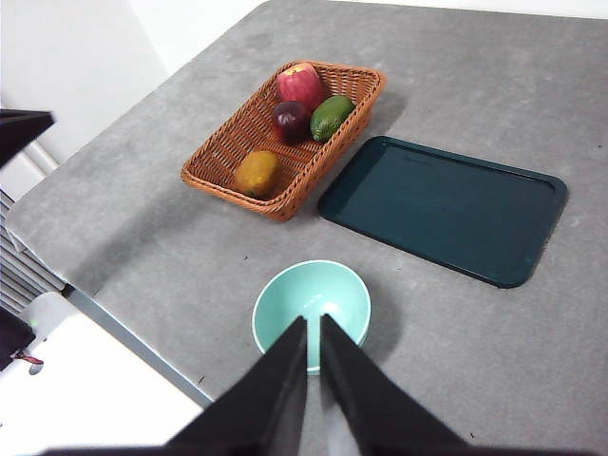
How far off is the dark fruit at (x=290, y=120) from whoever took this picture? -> about 61.1 centimetres
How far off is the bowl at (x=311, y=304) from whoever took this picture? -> about 46.9 centimetres
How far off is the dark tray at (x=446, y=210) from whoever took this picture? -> about 51.4 centimetres
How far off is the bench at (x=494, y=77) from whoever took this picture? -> about 65.0 centimetres
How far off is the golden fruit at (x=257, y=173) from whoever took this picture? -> about 57.2 centimetres
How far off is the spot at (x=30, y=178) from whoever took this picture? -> about 132.3 centimetres
